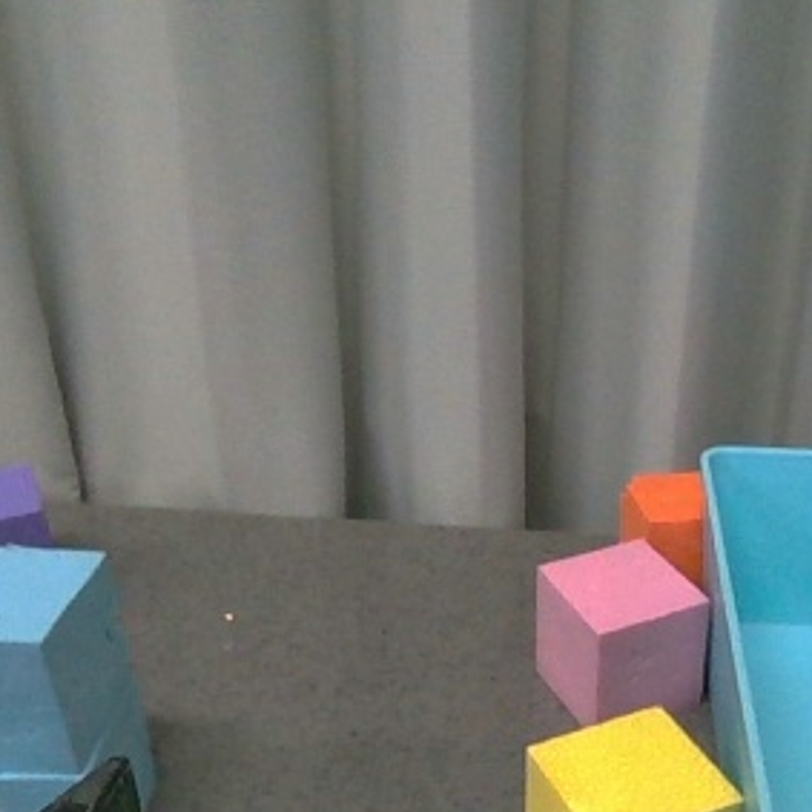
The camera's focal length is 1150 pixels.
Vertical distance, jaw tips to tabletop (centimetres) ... 28.1
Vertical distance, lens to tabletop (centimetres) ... 35.1
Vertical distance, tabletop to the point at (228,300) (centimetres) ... 14.1
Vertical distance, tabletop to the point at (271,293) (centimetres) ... 14.4
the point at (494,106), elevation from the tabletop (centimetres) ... 24.3
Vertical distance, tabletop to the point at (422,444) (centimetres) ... 4.5
